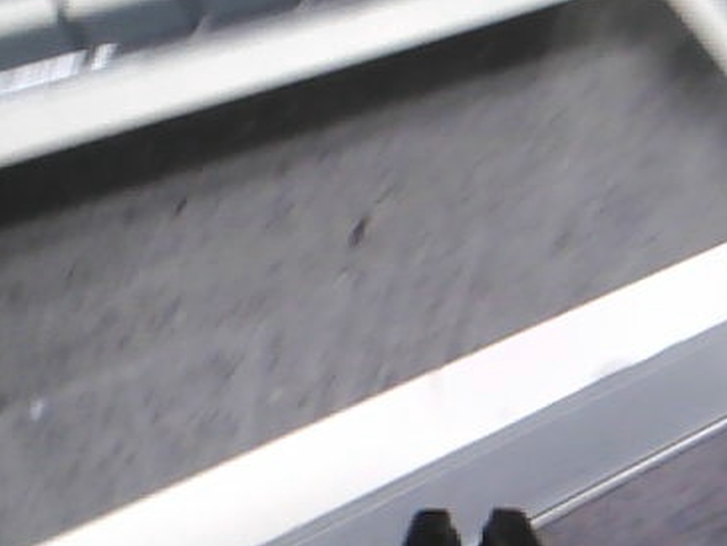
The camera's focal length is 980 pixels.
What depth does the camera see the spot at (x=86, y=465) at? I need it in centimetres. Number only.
23.4

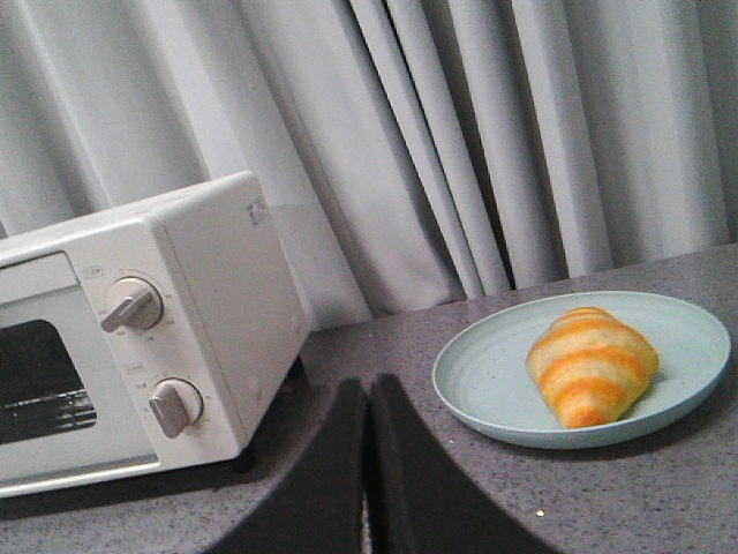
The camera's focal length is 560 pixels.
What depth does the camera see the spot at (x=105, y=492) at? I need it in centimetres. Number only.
46.3

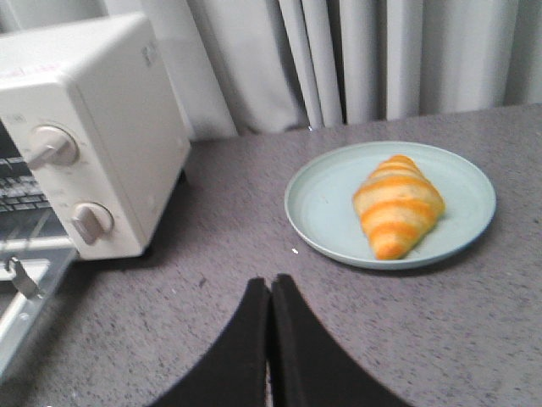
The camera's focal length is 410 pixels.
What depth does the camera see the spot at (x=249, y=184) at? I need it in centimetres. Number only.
52.7

